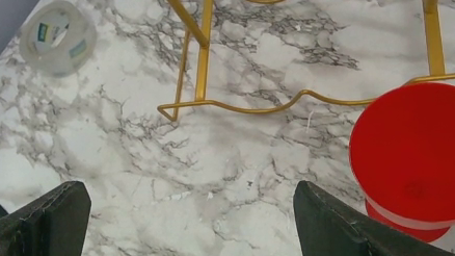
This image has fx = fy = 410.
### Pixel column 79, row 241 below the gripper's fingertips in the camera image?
Yes.

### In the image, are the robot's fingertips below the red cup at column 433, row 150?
Yes.

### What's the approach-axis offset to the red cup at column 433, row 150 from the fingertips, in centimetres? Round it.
9 cm or so.

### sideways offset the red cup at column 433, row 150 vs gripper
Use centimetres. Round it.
Close to 16 cm right.

